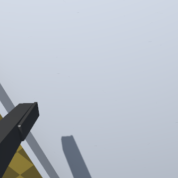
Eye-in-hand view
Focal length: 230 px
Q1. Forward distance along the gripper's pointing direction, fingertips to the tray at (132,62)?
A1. 0.020 meters

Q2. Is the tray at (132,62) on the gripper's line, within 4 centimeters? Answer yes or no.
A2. yes

